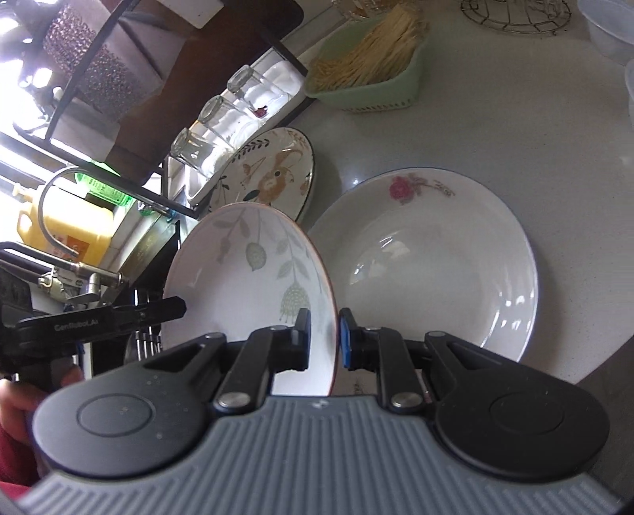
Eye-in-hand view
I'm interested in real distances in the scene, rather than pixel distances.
The distance from the spot at 102,294 to the spot at 493,180 is 96.8 cm.
The spot at 309,264 has a depth from the camera of 16.3 cm.
Between the spot at 447,350 and the spot at 449,12, the one closer to the camera is the spot at 447,350.
From the viewpoint, the spot at 102,294 is farther than the spot at 233,403 by approximately 64.6 cm.
